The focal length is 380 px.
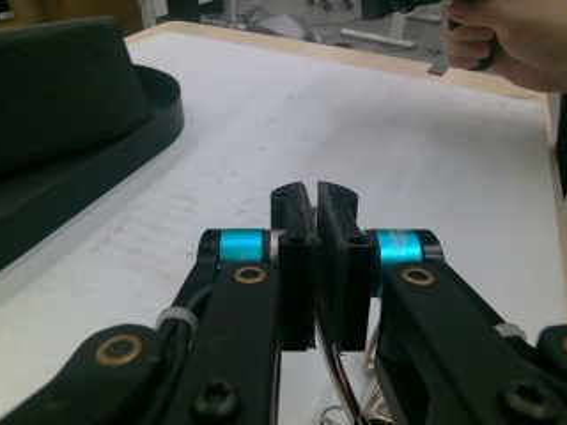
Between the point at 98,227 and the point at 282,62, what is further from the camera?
the point at 282,62

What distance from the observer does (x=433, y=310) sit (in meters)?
0.065

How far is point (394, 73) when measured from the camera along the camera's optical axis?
464 millimetres

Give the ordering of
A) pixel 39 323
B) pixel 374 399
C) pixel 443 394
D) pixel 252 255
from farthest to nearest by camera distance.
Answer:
pixel 39 323 > pixel 374 399 > pixel 252 255 > pixel 443 394

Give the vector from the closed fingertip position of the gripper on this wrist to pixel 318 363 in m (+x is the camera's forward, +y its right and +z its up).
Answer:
(0.068, 0.008, -0.065)

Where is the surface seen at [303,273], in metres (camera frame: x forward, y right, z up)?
(0.085, 0.004, -0.014)

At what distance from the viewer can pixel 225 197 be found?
0.272 metres

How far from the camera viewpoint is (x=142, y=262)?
0.223 metres

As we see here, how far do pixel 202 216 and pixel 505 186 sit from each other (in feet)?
0.749

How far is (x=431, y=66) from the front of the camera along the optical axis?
1.748 ft

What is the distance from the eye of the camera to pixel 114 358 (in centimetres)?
5.6

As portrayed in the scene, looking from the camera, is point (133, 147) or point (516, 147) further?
point (516, 147)

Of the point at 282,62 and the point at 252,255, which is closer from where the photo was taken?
the point at 252,255

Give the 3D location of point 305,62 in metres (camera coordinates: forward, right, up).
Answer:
(0.482, 0.028, 0.188)

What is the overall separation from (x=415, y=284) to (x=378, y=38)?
9.211ft

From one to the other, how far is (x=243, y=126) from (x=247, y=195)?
0.103 m

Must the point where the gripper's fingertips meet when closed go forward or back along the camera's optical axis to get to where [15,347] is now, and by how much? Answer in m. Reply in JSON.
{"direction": "forward", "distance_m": 0.067}

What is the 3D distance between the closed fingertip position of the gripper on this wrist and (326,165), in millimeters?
202

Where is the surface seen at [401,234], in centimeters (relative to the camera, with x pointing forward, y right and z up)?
(8.9, 2.7, -0.5)

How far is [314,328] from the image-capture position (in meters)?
0.091

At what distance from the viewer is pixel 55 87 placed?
28.8 centimetres

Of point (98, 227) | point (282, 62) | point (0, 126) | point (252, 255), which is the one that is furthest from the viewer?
point (282, 62)

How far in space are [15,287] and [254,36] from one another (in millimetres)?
518

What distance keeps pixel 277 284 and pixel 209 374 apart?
0.024 meters

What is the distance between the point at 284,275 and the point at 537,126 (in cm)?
39.0

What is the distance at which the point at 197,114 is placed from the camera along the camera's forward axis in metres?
0.369

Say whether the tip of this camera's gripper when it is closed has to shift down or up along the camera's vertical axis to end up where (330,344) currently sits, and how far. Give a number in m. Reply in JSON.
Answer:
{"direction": "down", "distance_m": 0.025}
